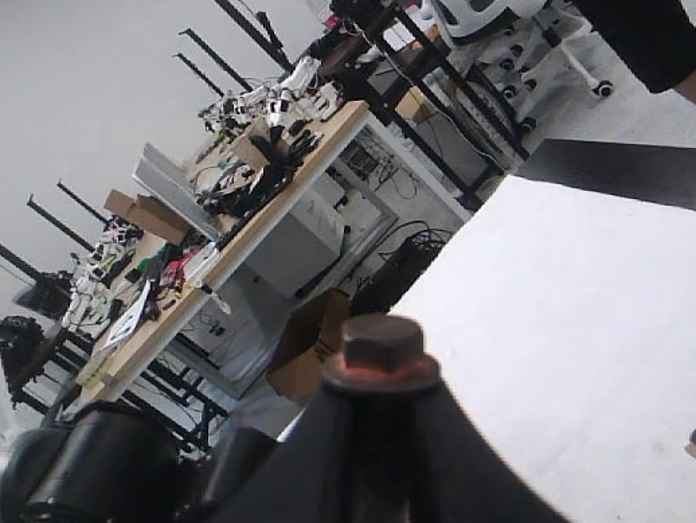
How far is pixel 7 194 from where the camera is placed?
455.9cm

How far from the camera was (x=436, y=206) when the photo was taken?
116.98 inches

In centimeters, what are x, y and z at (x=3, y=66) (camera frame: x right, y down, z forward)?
(-221.1, -125.6, 433.5)

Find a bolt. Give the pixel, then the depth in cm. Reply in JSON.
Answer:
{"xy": [380, 352], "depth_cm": 10.5}

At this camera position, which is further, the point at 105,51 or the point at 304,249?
the point at 105,51

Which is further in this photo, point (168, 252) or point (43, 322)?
point (43, 322)

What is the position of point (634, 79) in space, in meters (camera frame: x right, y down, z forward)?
(1.045, -0.661, 2.336)

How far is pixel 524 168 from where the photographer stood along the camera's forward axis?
87.2 cm

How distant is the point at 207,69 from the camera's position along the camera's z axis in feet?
15.188

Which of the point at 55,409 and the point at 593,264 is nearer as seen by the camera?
the point at 593,264

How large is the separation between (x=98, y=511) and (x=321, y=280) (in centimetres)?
310.8

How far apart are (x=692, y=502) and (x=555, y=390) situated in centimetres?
16.1

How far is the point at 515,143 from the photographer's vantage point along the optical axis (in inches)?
93.31

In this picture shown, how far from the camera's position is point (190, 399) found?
11.107ft

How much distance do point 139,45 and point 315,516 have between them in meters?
4.879

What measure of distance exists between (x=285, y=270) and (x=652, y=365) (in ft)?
9.859

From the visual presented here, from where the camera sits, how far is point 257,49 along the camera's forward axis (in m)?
4.701

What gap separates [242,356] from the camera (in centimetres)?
352.1
